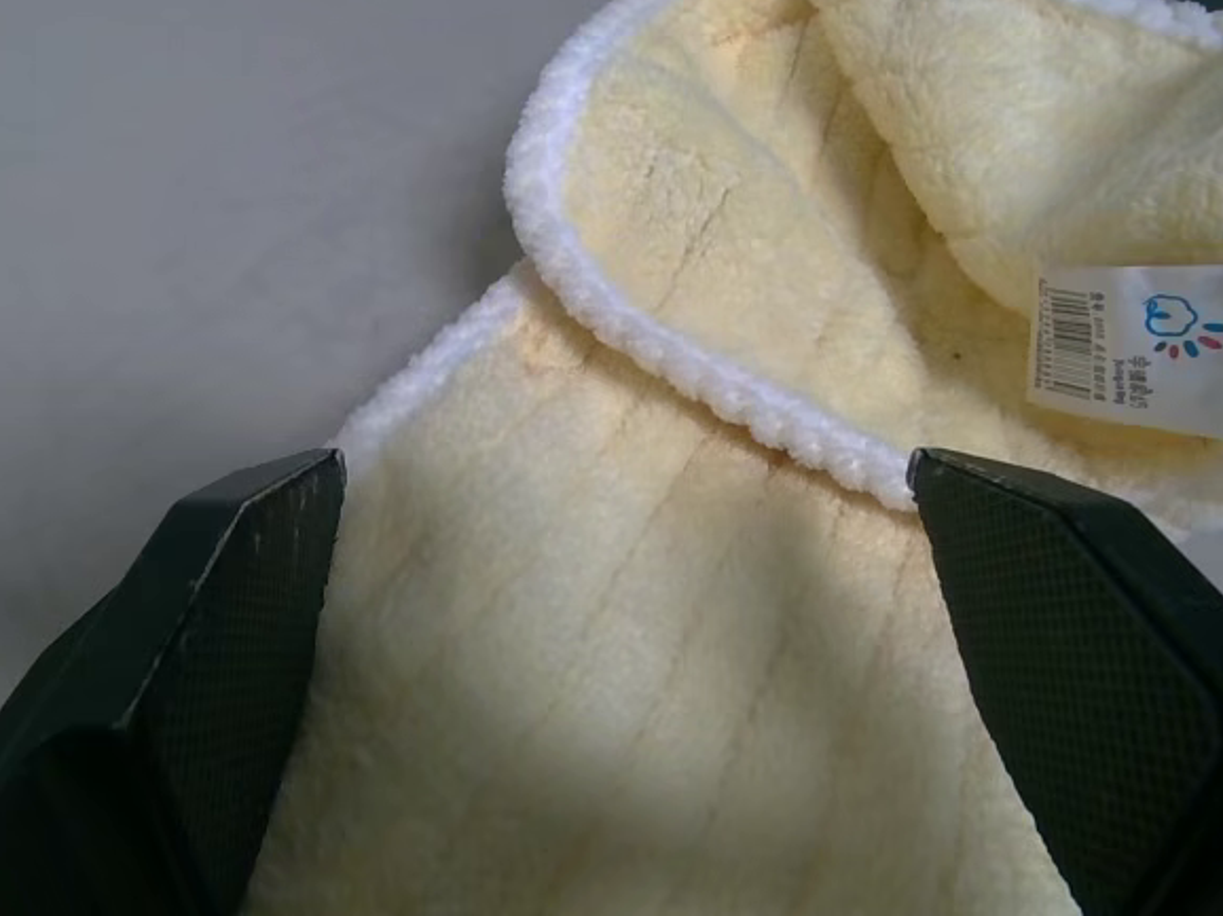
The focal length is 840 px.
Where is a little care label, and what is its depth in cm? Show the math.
Pixel: (1133, 345)
Edge pixels: (1126, 267), (1126, 424)
Size in pixels = 424 - 267 = 157 px
Real size ≈ 2.5 cm
Depth = focal length × real size / size in pixels = 840 × 2.5 / 157 = 13.4 cm
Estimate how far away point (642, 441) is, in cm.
11.9
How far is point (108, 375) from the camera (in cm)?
13.2
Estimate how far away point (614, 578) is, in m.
0.106
